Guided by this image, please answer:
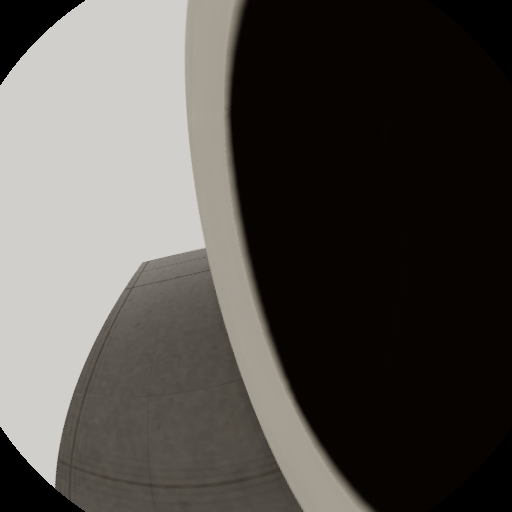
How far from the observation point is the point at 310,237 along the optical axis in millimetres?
149

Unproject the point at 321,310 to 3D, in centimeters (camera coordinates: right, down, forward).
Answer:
(5.8, 4.9, 15.4)

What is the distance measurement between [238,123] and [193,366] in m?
0.884

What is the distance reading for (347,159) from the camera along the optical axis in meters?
0.087

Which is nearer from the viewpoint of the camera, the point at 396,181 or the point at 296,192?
the point at 396,181

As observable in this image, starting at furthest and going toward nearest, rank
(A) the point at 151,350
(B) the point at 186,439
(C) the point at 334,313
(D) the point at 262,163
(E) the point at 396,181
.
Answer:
(A) the point at 151,350 → (B) the point at 186,439 → (D) the point at 262,163 → (C) the point at 334,313 → (E) the point at 396,181

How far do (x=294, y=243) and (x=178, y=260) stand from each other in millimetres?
2127

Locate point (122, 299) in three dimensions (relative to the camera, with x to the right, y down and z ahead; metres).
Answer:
(-1.169, 0.381, 1.301)

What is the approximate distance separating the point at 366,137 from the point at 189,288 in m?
1.497

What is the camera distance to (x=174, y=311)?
1.121 meters

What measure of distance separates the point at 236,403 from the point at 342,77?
0.800 meters

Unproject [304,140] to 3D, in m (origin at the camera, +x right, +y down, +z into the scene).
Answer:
(0.037, -0.088, 0.118)

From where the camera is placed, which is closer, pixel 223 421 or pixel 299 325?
pixel 299 325

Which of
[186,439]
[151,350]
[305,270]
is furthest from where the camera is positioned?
[151,350]

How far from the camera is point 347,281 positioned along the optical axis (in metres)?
0.114

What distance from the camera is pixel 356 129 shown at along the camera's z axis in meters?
0.073

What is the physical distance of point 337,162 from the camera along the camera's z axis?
0.096 metres

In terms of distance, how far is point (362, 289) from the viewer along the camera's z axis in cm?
10.1

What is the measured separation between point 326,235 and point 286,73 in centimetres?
14.5

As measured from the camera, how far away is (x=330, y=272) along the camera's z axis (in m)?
0.132

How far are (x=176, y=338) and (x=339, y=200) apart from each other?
40.73 inches

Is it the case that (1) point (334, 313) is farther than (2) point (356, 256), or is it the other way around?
(1) point (334, 313)

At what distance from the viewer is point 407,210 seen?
0.202ft
